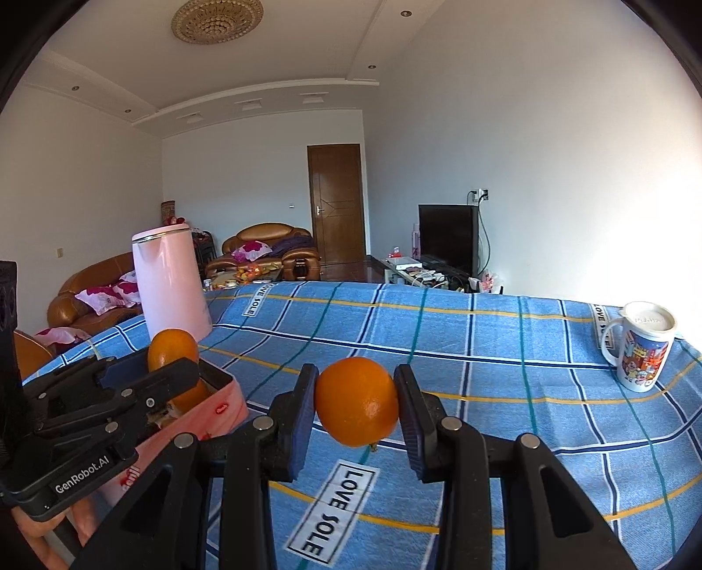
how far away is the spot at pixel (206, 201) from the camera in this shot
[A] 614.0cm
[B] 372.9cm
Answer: [B] 372.9cm
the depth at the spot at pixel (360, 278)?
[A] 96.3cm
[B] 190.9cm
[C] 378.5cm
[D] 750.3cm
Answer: [C] 378.5cm
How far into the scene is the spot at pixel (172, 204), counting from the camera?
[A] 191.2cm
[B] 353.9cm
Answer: [B] 353.9cm
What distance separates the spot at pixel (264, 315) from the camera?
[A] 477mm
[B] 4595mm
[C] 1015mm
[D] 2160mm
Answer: [A] 477mm
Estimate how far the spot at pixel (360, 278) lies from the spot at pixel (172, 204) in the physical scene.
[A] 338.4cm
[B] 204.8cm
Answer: [A] 338.4cm
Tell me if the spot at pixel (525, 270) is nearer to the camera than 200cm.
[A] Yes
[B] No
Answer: [A] Yes
